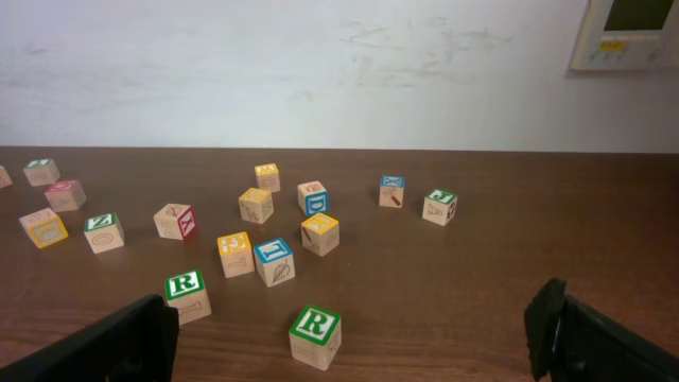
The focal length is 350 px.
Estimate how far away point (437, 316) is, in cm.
30.1
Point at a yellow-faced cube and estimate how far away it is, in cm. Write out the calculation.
Pixel: (319, 226)
Endpoints: (320, 213), (320, 255)
Apparent size = 255 - 213 = 42 px
True size ≈ 4.5 cm
Depth = focal length · true size / apparent size = 350 · 4.5 / 42 = 37.5 cm
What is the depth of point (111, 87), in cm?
59.8
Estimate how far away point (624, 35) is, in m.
0.51
